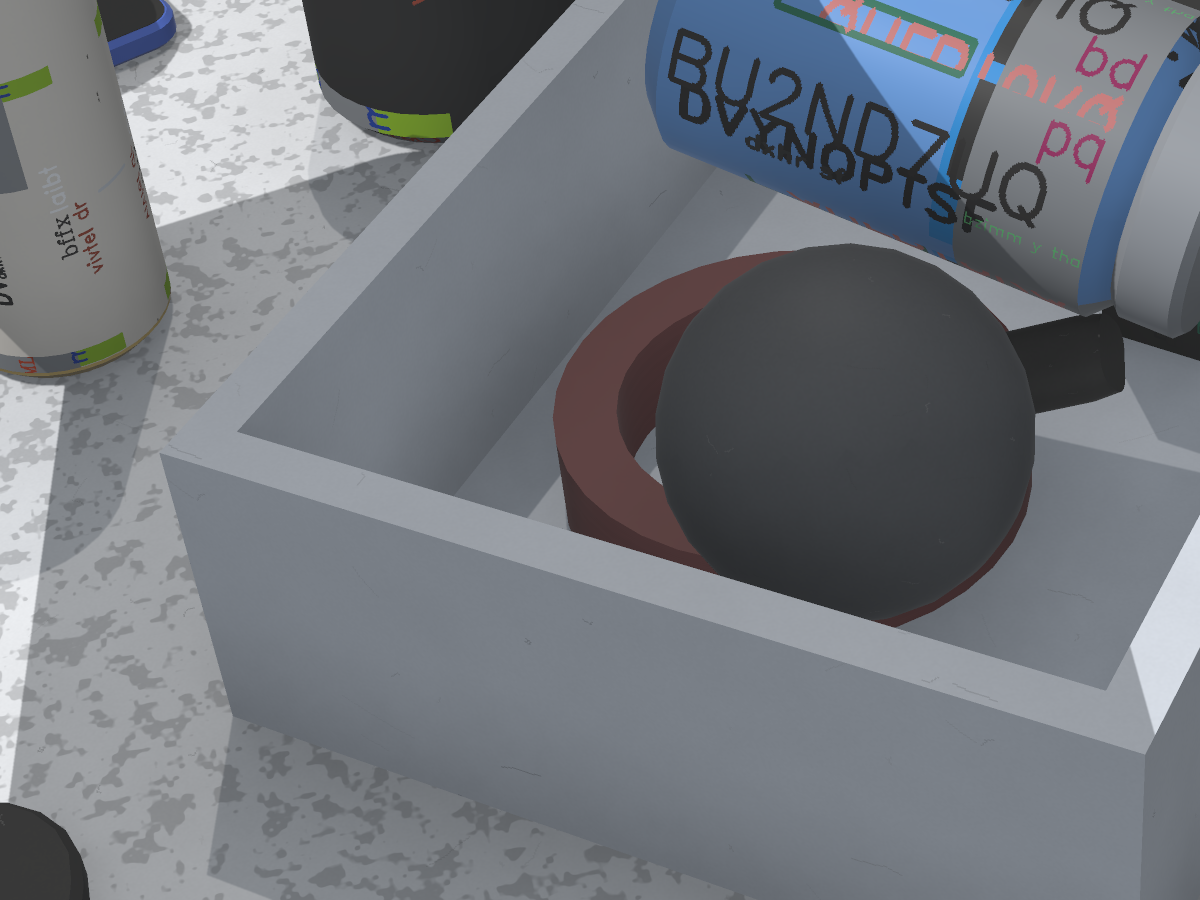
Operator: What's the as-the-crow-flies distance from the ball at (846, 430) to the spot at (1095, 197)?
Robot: 7.4 cm.
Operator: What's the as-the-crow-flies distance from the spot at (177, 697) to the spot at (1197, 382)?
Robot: 23.9 cm.
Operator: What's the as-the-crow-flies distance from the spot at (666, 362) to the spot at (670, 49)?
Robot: 9.2 cm.
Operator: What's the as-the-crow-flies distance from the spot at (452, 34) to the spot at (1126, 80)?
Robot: 22.7 cm.
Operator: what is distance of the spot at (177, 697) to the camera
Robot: 59.9 cm.
